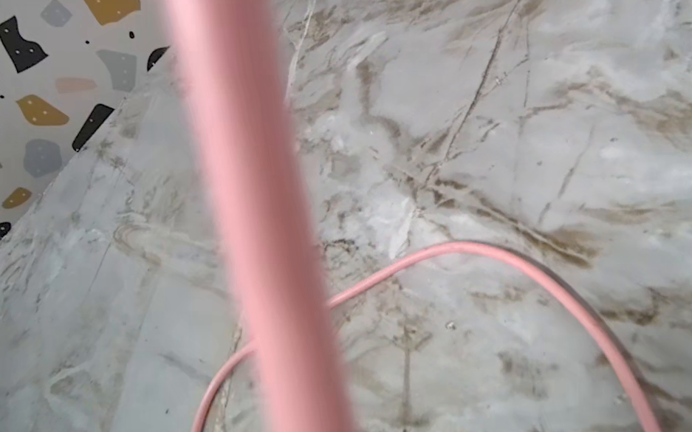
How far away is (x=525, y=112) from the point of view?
0.661 feet

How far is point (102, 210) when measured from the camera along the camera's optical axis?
0.415 metres

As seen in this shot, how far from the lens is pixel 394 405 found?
18.6 cm

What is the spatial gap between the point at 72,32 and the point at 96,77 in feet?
0.143

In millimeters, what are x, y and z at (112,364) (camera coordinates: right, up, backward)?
(-124, -76, -313)

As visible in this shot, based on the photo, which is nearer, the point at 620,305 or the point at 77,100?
the point at 620,305

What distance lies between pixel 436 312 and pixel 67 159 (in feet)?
1.674

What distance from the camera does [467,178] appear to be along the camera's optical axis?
20.7 cm

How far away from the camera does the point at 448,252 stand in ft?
0.649

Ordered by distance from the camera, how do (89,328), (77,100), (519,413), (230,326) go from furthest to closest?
(77,100) → (89,328) → (230,326) → (519,413)

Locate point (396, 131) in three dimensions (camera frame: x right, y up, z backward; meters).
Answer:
(0.027, 0.040, -0.248)

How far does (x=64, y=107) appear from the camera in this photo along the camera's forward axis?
0.556 meters

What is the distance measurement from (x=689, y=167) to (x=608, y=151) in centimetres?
2.8

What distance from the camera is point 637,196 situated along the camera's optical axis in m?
0.157

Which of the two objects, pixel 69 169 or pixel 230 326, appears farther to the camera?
pixel 69 169

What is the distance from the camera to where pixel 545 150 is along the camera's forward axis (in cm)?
18.7

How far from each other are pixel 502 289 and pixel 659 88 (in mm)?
92
